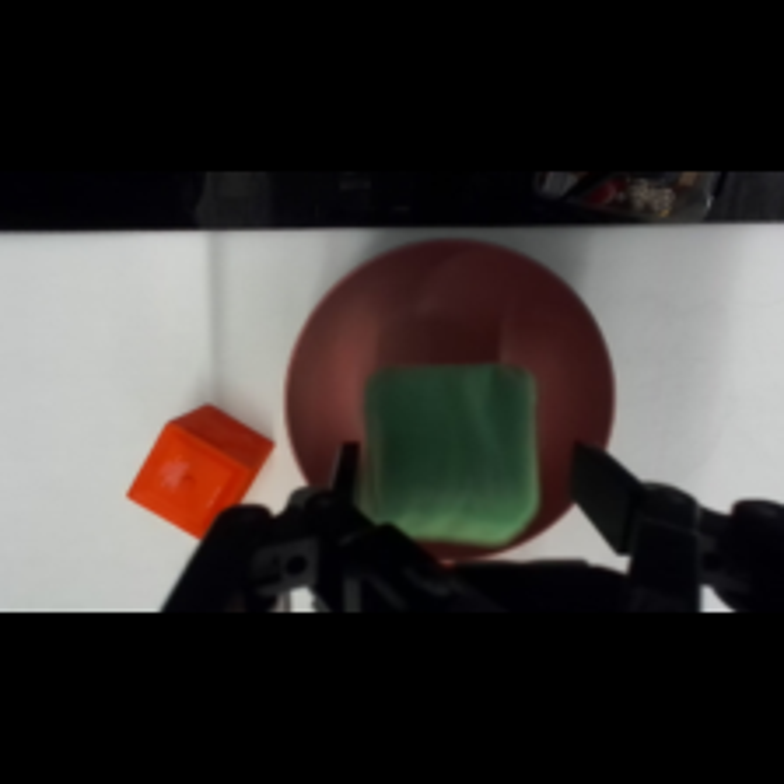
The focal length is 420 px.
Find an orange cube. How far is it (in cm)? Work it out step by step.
Location: (201, 463)
Edges: (171, 519), (230, 420)
Size in pixels = √((230 - 171)² + (519 - 420)²) = 115 px
True size ≈ 6.9 cm
Depth = focal length · true size / size in pixels = 420 · 6.9 / 115 = 25.2 cm
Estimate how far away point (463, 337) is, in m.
0.275
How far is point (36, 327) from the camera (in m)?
0.291
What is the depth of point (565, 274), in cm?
27.3
